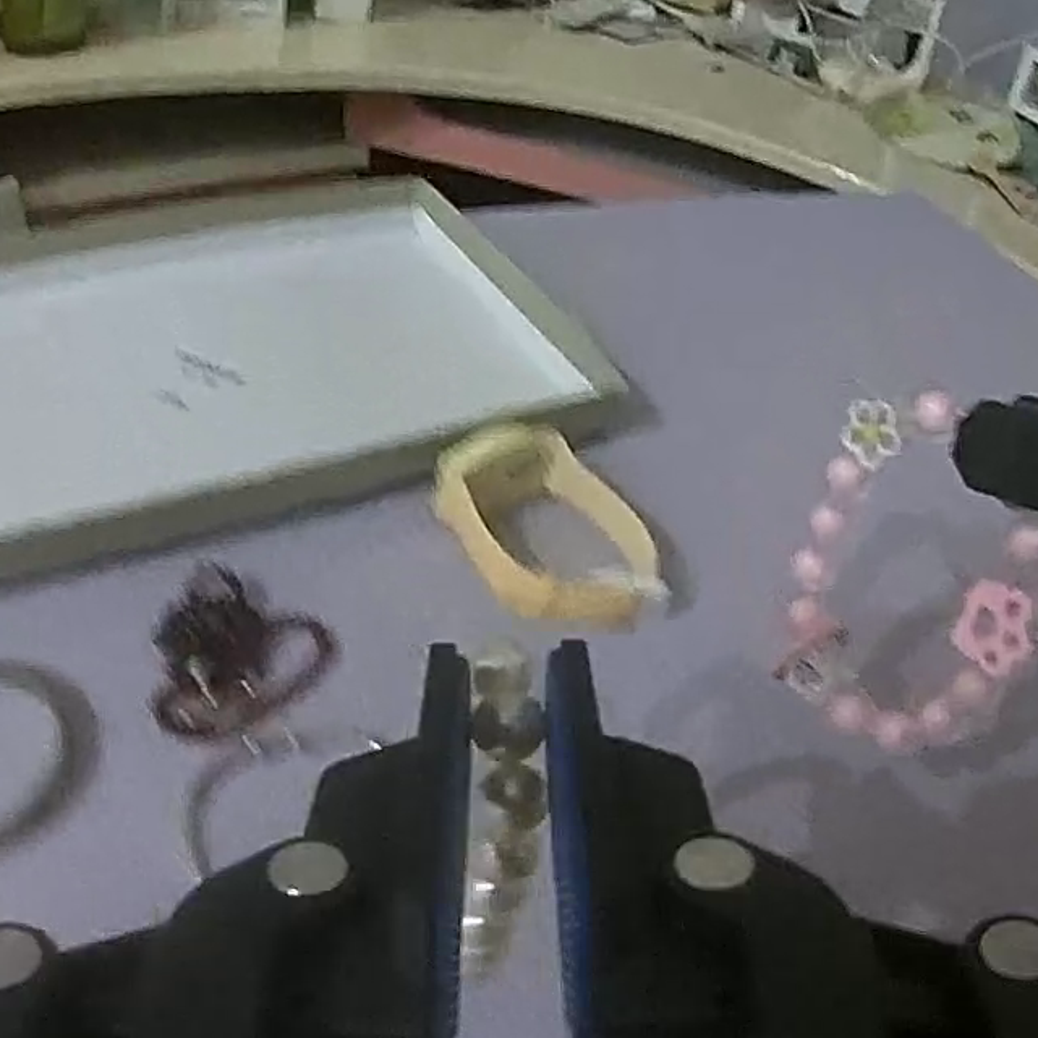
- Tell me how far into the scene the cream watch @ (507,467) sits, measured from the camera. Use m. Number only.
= 0.347
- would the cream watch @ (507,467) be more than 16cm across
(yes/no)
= no
